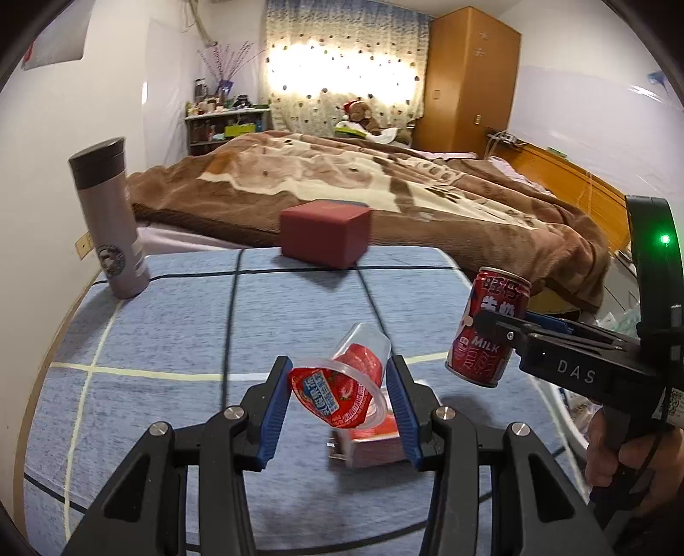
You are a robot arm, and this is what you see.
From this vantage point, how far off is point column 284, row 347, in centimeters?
24.3cm.

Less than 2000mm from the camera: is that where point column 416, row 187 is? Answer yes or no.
Yes.

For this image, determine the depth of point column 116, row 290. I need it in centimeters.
24.8cm.

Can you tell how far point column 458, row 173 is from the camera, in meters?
1.015m.

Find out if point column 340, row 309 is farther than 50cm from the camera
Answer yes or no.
No.

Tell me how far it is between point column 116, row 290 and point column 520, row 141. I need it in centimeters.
226.1cm.

